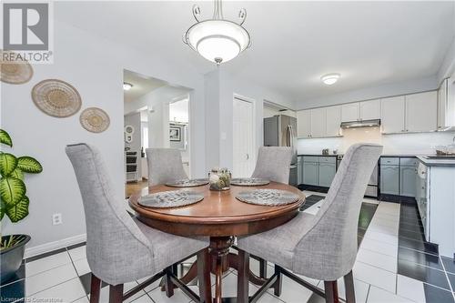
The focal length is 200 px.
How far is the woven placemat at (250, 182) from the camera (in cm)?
181.7
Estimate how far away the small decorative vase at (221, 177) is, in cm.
154.4
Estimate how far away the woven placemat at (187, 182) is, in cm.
182.5
